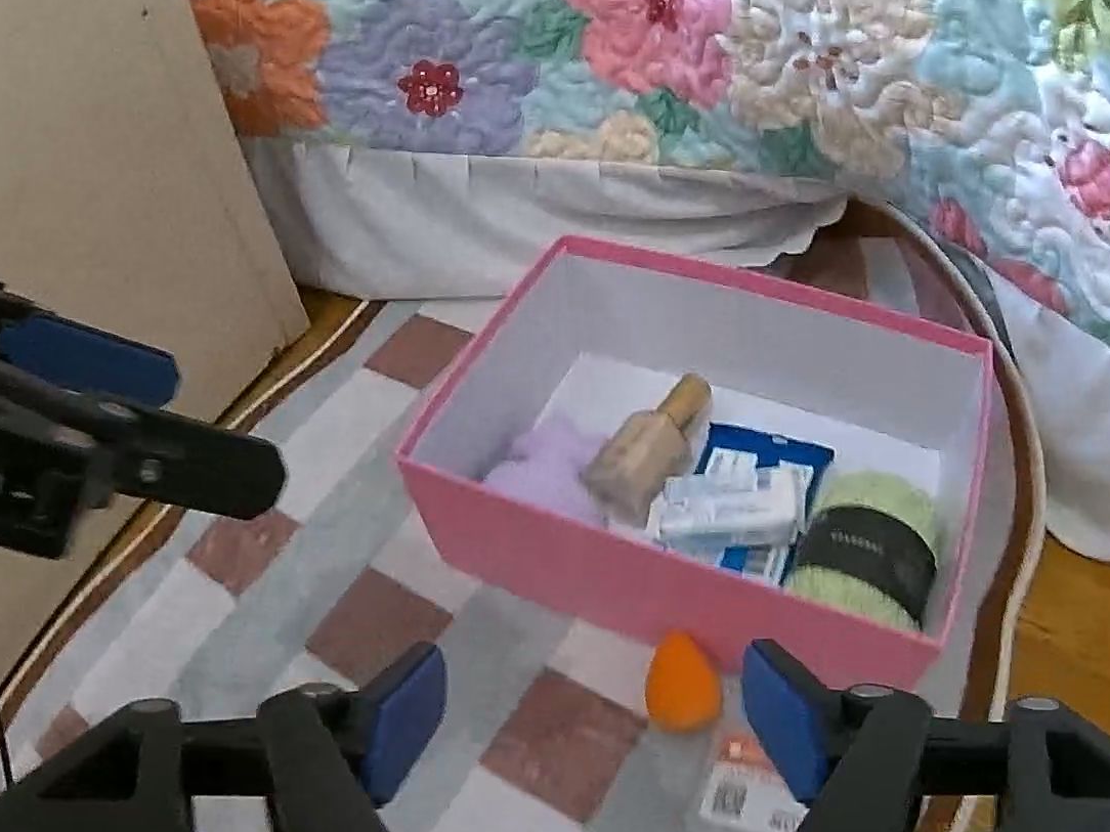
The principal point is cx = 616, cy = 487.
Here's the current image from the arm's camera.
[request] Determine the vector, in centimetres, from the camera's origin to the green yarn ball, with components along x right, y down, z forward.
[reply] [14.8, 0.5, 39.0]
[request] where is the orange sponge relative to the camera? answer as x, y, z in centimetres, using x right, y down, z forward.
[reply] [4.2, 10.2, 37.3]
